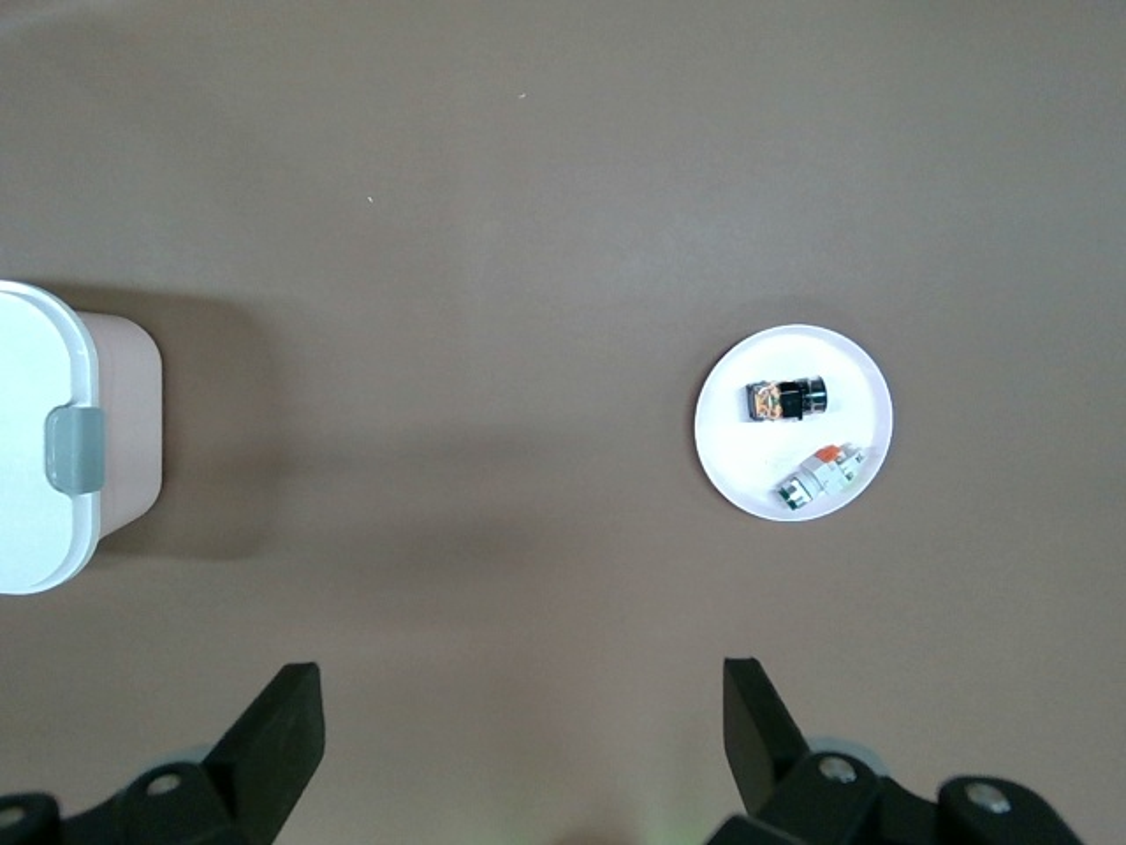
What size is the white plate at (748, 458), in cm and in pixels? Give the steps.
Real size ≈ 18.5 cm
Edge pixels: (695, 423), (892, 423)
Apparent size = 892 - 695 = 197 px
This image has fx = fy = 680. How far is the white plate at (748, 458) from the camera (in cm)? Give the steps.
Distance = focal length × real size / apparent size = 680 × 18.5 / 197 = 63.9 cm
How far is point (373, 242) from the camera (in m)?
0.629
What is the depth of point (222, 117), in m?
0.614
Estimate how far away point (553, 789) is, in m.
0.702
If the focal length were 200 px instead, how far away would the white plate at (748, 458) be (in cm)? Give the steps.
Distance = focal length × real size / apparent size = 200 × 18.5 / 197 = 18.8 cm
